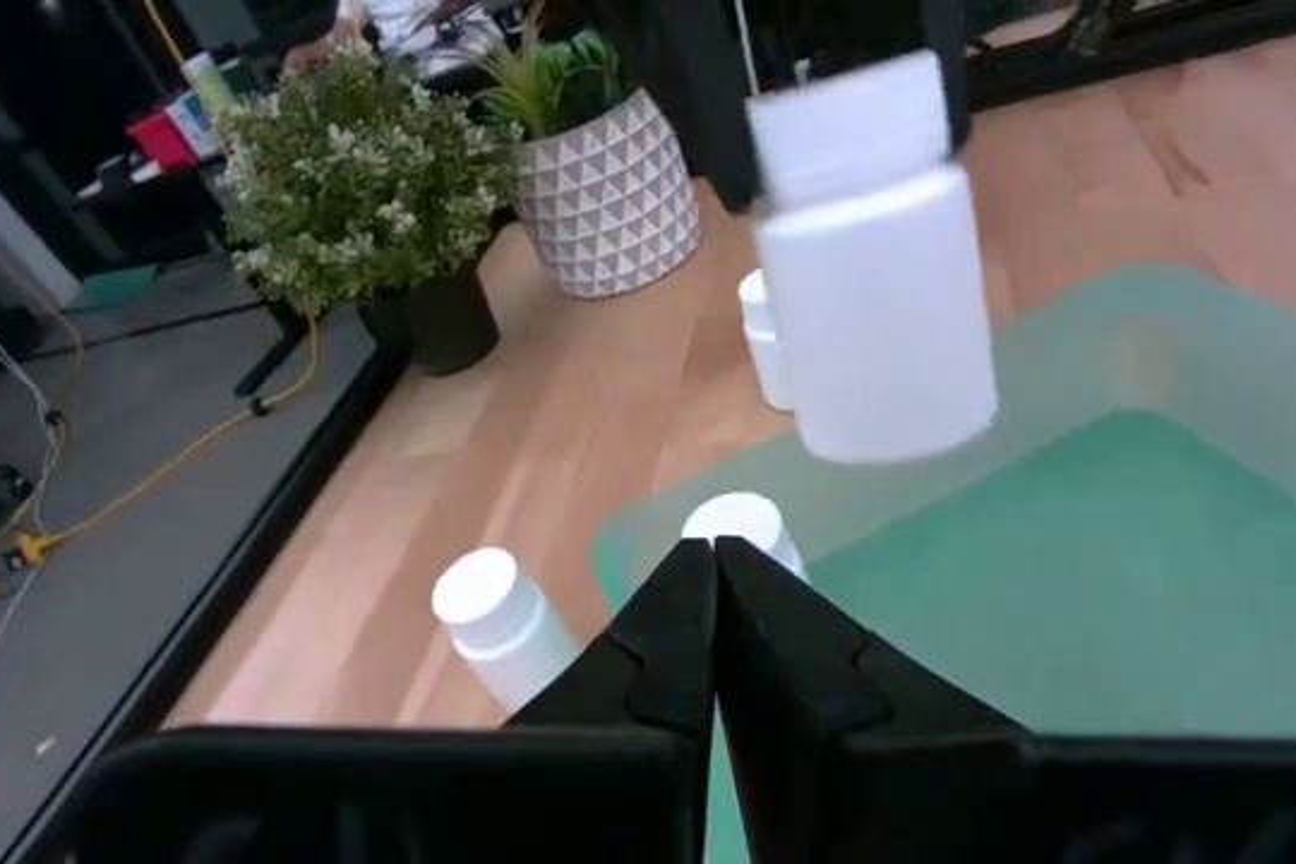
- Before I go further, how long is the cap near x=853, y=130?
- 32 mm
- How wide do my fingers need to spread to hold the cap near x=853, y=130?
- 19 mm
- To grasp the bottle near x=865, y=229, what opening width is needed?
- 38 mm
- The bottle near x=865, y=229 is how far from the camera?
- 133 mm
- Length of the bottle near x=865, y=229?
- 69 mm
